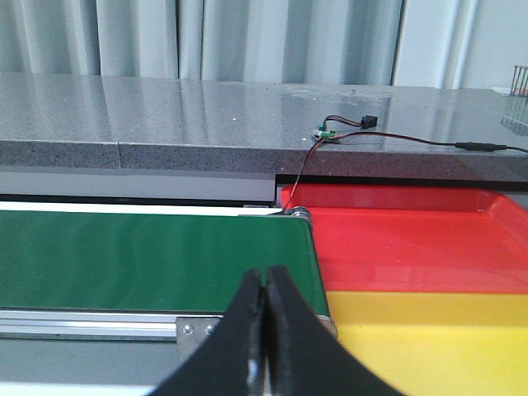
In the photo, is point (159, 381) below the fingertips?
Yes.
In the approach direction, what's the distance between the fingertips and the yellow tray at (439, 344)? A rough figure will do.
19 cm.
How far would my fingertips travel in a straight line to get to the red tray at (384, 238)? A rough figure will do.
44 cm.
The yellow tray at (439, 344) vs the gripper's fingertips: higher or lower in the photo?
Lower.
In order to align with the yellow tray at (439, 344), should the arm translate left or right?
Right.
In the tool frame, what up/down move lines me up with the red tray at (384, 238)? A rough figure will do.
17 cm down.
